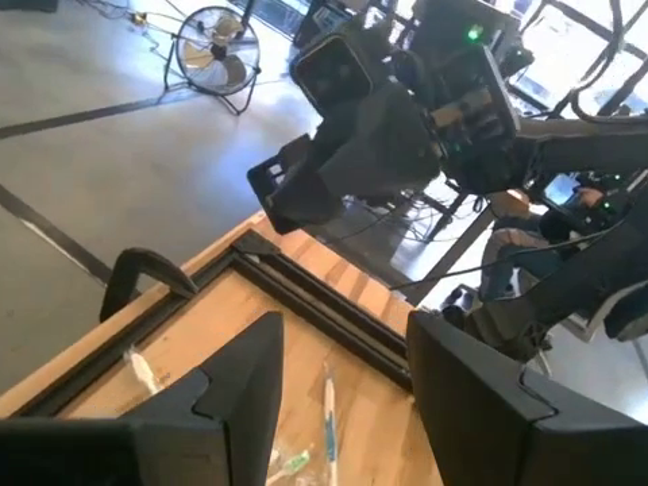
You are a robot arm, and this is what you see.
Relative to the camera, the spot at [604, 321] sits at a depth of 2.122 m.
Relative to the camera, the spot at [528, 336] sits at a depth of 0.528 m.
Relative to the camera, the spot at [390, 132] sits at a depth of 0.247 m.
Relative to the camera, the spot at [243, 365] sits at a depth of 0.073 m.
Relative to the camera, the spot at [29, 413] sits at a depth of 0.352 m.
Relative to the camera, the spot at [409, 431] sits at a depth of 0.551 m.
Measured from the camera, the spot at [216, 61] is 2.992 m away.
